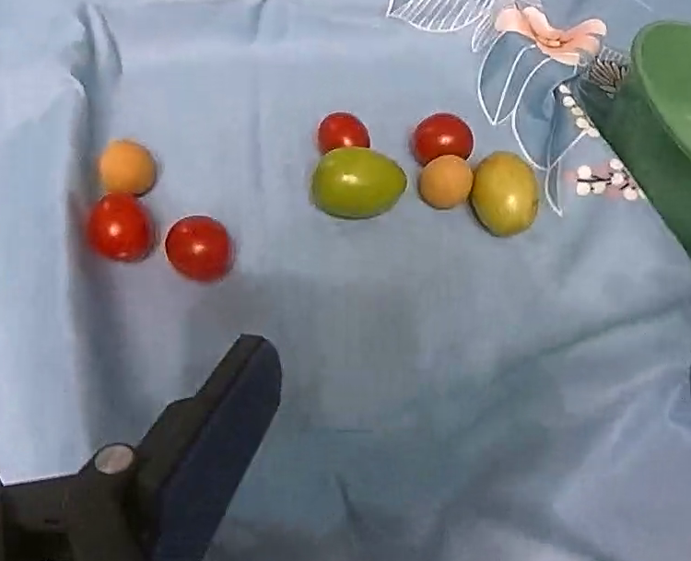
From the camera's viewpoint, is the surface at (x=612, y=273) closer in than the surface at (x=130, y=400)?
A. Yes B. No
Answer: B.
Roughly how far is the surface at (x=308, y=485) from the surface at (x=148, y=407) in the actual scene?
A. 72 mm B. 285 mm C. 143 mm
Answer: A.
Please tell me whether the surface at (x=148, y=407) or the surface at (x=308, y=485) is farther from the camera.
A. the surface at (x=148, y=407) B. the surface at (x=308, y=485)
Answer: A.
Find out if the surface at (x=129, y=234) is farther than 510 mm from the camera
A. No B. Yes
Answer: A.
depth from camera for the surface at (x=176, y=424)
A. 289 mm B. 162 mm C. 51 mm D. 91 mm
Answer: D.
